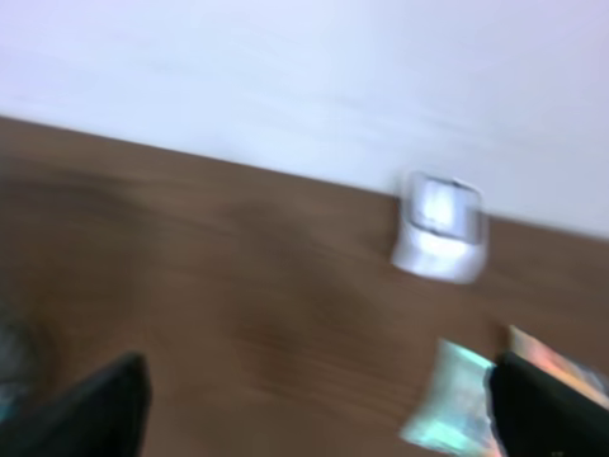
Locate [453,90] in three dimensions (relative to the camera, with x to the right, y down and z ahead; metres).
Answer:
(0.180, -0.166, 0.490)

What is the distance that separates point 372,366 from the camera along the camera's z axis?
478 mm

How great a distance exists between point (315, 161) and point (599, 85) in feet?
1.182

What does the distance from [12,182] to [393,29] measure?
1.764 feet

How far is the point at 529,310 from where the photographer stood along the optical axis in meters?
0.558

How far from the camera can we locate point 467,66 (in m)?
0.468

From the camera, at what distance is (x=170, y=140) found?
2.043ft

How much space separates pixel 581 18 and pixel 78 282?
626 millimetres

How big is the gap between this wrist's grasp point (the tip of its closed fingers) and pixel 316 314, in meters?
0.422

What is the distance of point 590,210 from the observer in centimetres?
59.1

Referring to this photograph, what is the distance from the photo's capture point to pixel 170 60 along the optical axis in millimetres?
523

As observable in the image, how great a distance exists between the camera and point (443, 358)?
496 mm

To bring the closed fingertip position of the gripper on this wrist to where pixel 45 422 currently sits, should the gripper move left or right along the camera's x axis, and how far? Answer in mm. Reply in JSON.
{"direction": "left", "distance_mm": 45}

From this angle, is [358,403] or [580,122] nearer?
[358,403]

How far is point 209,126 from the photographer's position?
23.30 inches

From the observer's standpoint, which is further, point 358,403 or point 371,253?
point 371,253

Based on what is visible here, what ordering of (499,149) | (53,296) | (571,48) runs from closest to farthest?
(571,48), (53,296), (499,149)

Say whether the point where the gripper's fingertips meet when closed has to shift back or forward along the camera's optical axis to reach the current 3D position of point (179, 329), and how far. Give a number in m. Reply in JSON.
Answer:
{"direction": "forward", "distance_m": 0.379}

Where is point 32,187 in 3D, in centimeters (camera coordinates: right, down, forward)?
(-37.3, -5.6, 57.0)

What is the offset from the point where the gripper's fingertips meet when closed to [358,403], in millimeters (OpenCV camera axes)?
(58, 158, 355)

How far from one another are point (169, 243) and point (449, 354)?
0.384 meters

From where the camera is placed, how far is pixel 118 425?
0.091 m

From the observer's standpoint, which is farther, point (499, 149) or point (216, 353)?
point (499, 149)

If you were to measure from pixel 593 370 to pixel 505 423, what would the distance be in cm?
55.5

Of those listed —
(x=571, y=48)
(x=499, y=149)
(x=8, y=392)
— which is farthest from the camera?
(x=499, y=149)

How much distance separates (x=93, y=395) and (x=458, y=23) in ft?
1.584

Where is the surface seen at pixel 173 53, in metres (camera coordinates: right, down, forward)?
(-0.163, -0.218, 0.516)
